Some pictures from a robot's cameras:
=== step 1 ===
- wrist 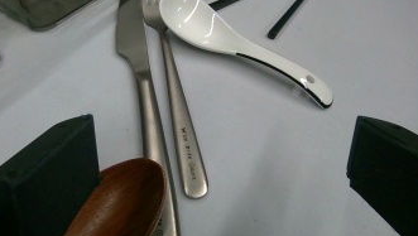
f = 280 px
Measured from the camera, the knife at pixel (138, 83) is 16.5 cm away.
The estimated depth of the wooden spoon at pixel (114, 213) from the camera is 10.4 cm.
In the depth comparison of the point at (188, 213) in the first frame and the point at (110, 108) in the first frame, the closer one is the point at (188, 213) in the first frame.
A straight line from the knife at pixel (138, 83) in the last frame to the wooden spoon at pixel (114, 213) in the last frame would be 8.4 cm long.
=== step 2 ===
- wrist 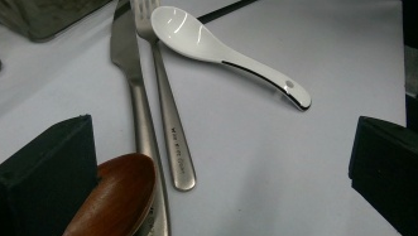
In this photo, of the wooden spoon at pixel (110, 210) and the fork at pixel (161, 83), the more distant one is the fork.
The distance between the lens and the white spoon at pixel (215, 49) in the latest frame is 20.7 cm.
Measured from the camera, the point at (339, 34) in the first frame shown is 23.3 cm away.
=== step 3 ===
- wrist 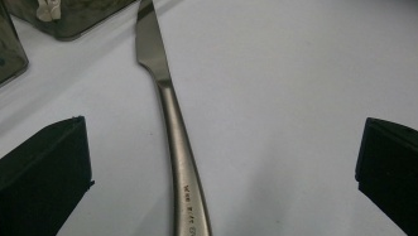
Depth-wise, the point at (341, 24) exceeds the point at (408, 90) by 5.4 cm.
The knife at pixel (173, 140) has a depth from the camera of 15.2 cm.
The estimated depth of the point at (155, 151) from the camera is 15.2 cm.
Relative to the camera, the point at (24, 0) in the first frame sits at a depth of 16.7 cm.
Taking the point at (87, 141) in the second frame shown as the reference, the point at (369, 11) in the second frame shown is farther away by 23.4 cm.
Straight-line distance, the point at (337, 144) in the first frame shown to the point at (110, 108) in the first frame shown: 13.5 cm.
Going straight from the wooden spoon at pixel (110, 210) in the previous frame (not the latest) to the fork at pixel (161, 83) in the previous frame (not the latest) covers 9.6 cm.
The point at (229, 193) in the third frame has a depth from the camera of 14.3 cm.
